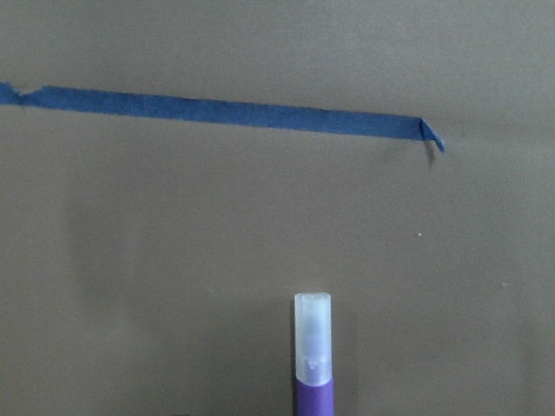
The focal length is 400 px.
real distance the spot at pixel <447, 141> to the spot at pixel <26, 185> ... 19 cm.
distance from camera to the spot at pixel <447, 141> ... 18 cm.
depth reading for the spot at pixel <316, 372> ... 17 cm.
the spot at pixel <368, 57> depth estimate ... 17 cm.
